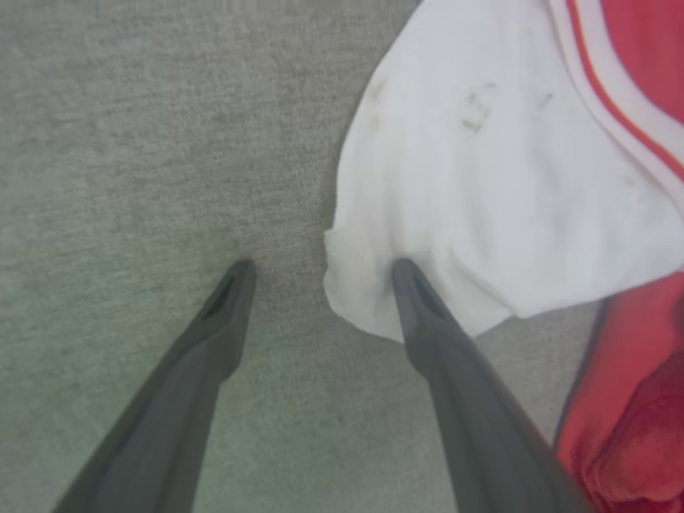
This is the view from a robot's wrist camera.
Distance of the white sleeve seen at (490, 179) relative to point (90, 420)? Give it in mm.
I'd say 135 mm.
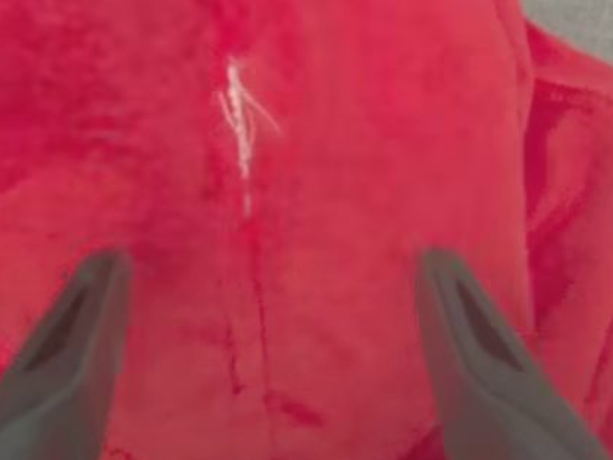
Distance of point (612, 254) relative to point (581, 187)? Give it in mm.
I'd say 15 mm.
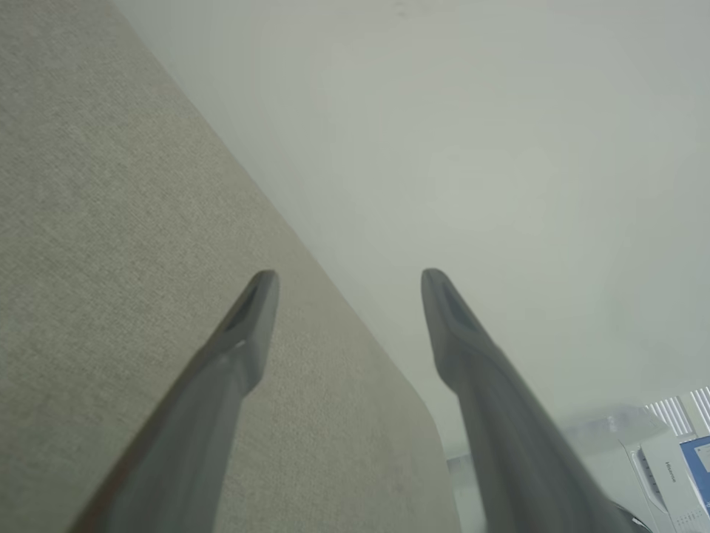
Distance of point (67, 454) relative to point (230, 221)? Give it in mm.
I'd say 214 mm.
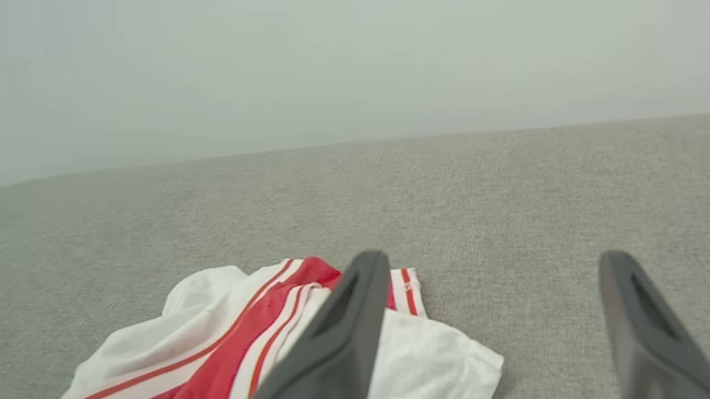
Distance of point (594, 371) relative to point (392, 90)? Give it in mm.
I'd say 484 mm.
